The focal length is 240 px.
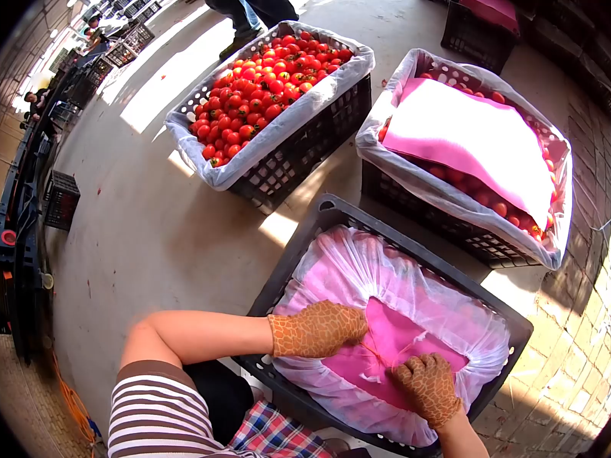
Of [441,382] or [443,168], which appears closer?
[441,382]

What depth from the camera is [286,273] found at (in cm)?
38.3

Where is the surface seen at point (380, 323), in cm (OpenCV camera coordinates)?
(11.1, 14.0, 31.7)

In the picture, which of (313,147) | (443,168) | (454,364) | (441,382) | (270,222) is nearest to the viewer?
(441,382)

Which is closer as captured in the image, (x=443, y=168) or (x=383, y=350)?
(x=383, y=350)

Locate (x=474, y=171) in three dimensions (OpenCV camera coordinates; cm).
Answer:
(27.3, -9.7, 30.2)

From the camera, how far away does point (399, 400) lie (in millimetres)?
269

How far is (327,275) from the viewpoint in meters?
0.369

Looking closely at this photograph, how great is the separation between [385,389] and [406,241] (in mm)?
233

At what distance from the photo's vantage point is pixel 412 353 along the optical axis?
11.77 inches

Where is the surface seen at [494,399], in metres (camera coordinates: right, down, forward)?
(0.613, 0.556, 0.412)

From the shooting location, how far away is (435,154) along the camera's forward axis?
0.330 meters

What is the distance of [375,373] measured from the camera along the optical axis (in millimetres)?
293

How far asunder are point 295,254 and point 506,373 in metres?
0.458

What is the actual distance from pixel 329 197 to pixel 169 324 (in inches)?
11.61

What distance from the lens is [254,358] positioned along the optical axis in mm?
380

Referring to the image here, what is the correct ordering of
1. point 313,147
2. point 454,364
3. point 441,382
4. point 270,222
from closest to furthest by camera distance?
point 441,382
point 454,364
point 313,147
point 270,222

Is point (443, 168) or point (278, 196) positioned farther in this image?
point (278, 196)

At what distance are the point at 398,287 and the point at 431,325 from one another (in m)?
0.079

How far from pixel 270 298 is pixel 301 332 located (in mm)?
139

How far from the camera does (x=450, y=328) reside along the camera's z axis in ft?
0.917

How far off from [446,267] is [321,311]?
20.4cm

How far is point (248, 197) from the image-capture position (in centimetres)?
54.8
